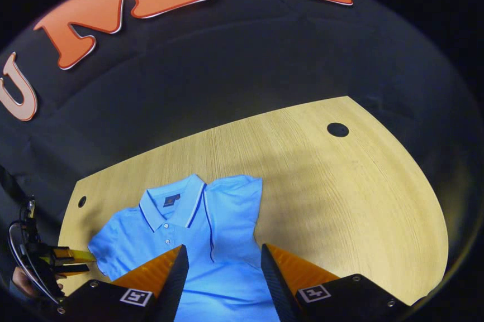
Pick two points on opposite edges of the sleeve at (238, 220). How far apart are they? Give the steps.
True size: about 8.0 cm
Endpoints: (209, 220), (256, 221)
Size in pixels = sqrt((256 - 209)^2 + (221 - 220)^2) = 47 px
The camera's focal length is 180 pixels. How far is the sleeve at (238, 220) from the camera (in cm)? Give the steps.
Depth = focal length * true size / size in pixels = 180 * 8.0 / 47 = 30.6 cm
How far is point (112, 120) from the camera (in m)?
0.374
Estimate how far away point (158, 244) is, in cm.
30.7
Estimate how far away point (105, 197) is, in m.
0.456
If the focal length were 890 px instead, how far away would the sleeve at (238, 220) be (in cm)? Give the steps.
Depth = focal length * true size / size in pixels = 890 * 8.0 / 47 = 151.5 cm
